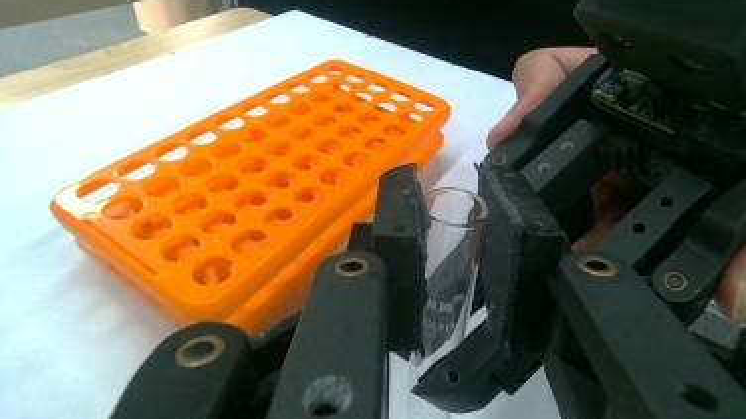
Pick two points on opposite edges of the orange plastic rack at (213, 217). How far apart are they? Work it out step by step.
Real size ~ 23.7 cm
Opposite edges: (121, 279), (450, 114)
Apparent size = sqrt((450 - 121)**2 + (279 - 114)**2) = 368 px
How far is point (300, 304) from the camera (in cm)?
24.6
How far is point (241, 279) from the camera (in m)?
0.195
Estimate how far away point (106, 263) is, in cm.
24.9
